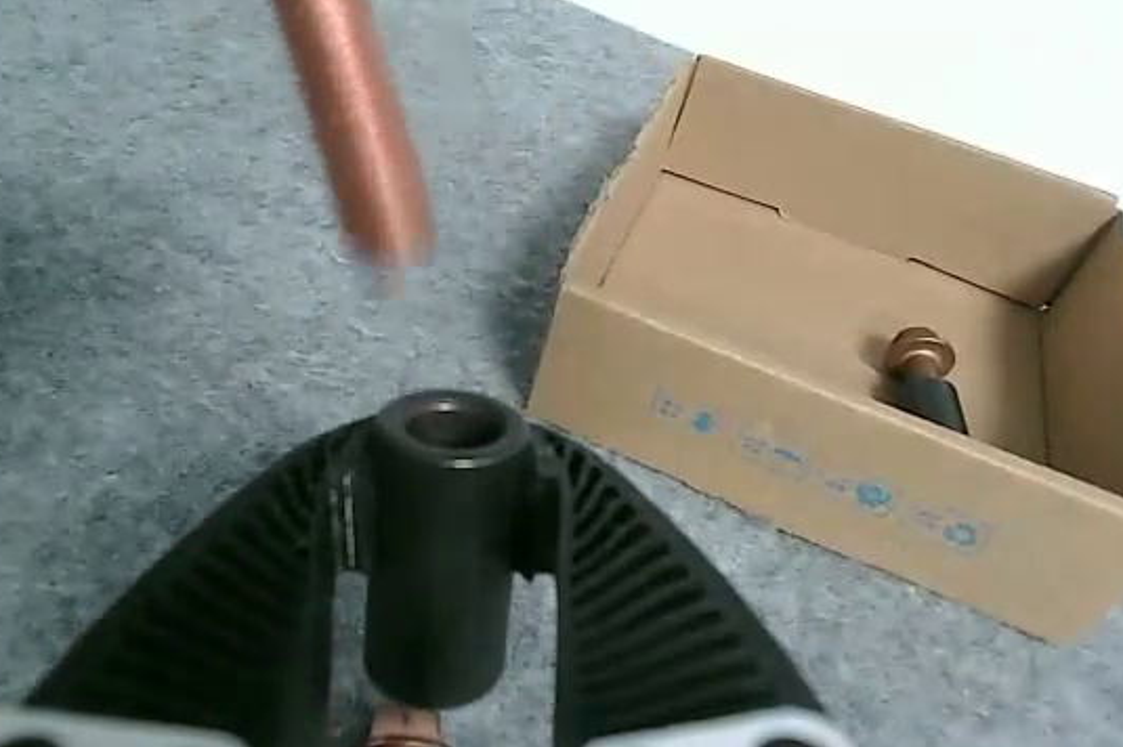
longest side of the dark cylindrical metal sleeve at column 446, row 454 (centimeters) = 4.0
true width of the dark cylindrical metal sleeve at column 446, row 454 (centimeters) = 1.8
